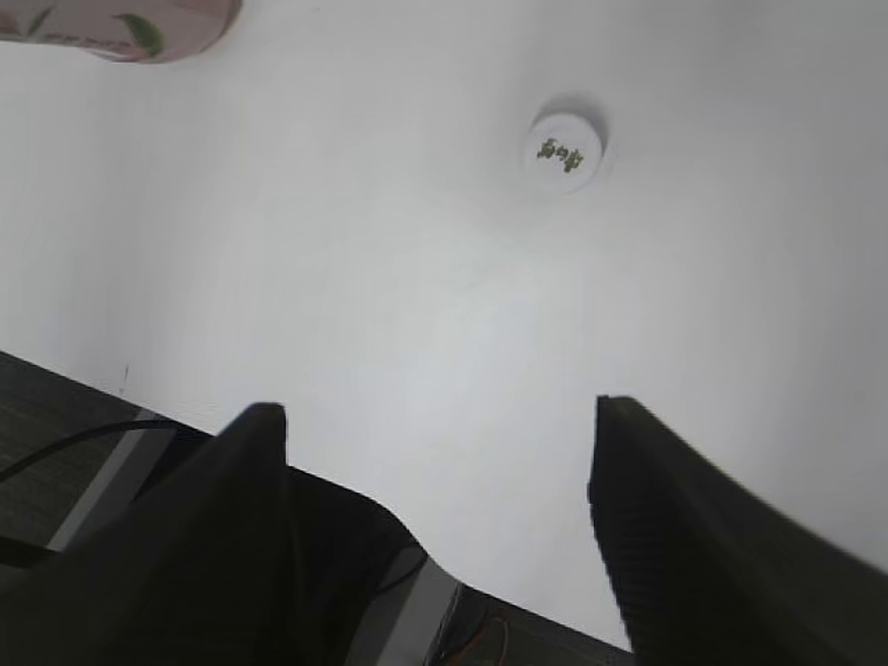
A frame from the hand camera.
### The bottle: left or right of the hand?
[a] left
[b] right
[a]

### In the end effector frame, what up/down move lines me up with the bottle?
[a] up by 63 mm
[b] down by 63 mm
[a]

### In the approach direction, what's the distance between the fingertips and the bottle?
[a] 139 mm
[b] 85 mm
[a]

